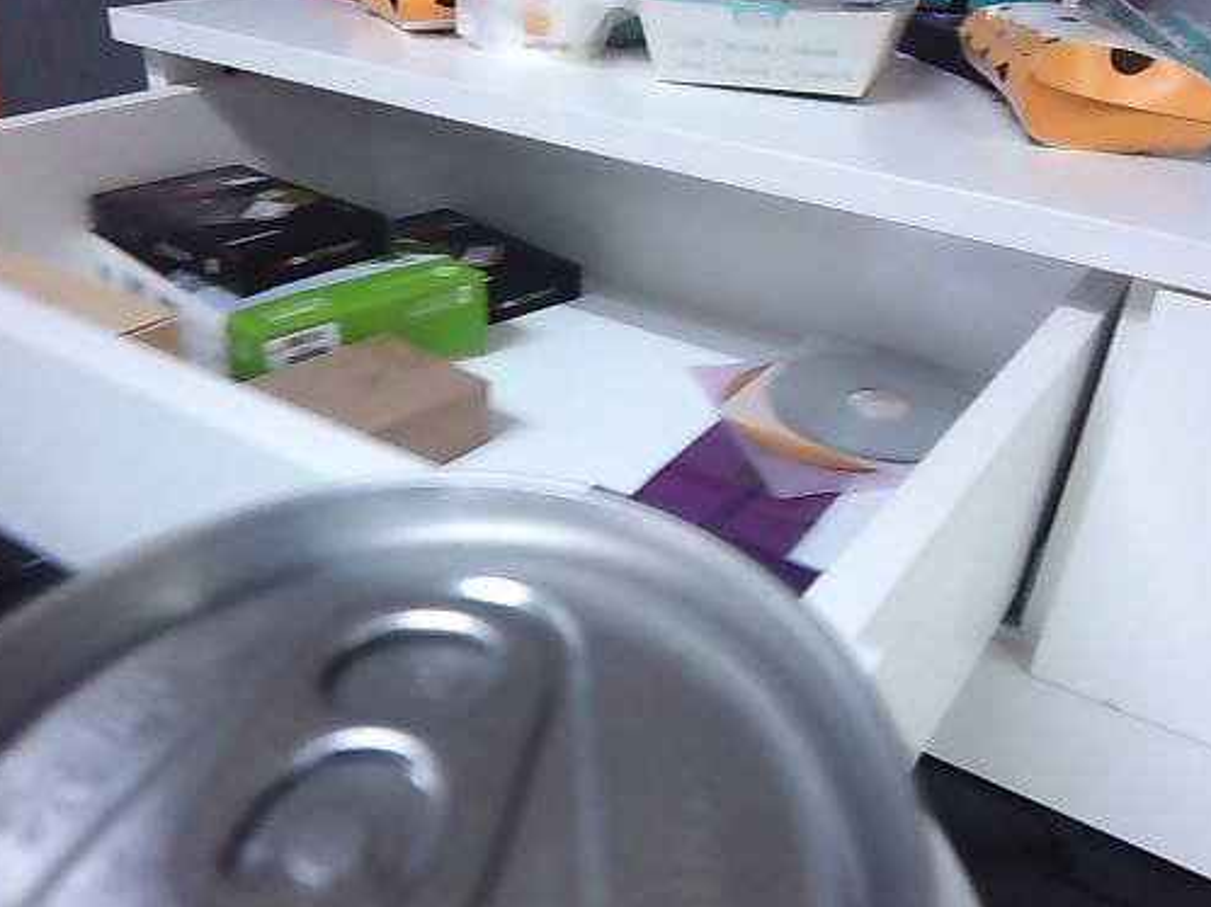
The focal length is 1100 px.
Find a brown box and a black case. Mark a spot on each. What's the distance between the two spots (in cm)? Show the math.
Brown box: pixel (137, 318), depth ≈ 50.6 cm
Black case: pixel (251, 231), depth ≈ 57.4 cm
Offset in the image plane ≈ 6.5 cm
Depth offset = 57.4 - 50.6 = 6.8 cm
Total distance = √(offset in the image plane² + depth offset²) = √(6.5² + 6.8²) = 9.4 cm
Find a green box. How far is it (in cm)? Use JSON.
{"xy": [418, 299], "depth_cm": 57.8}
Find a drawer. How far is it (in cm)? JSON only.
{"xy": [1005, 316], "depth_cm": 54.9}
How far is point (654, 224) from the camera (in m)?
0.63
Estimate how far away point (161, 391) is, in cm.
31.3
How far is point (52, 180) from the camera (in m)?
0.60
